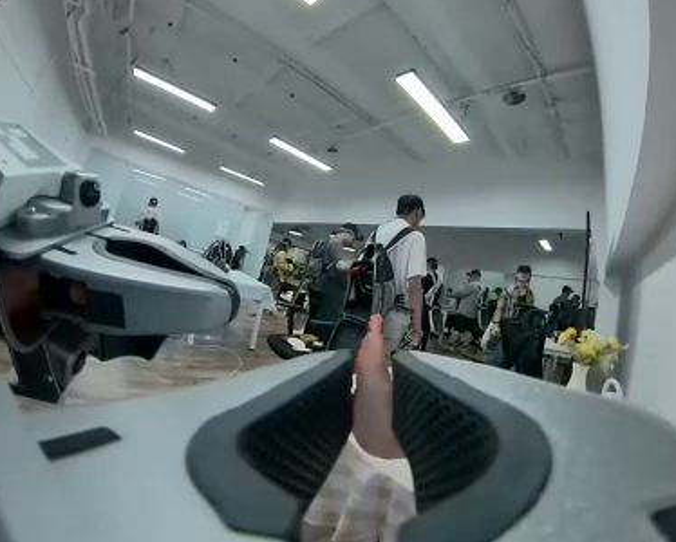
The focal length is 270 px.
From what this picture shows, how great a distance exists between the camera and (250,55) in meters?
3.004

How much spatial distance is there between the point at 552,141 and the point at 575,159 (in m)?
0.422

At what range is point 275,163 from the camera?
6.253 m

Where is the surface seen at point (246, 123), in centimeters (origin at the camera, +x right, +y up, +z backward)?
(-206.7, 311.4, -531.1)

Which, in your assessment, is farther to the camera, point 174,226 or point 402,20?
point 174,226

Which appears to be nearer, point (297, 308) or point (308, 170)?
point (297, 308)

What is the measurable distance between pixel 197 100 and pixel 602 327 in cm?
572.7

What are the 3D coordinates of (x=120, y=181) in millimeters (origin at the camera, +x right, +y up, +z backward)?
(-5019, 1803, -5250)

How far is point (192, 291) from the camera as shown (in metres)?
0.140

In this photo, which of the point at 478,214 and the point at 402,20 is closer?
the point at 402,20

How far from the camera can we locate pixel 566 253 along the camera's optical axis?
16.473 feet

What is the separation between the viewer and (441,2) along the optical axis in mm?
1346

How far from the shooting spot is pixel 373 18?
1.851 meters

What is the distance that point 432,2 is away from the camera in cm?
137.3

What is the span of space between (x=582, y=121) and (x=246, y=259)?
656.2 centimetres

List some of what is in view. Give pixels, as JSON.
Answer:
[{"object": "shrimp", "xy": [371, 387]}]

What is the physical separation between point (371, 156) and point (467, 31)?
3.589 meters

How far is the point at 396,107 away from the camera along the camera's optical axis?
3.230 m
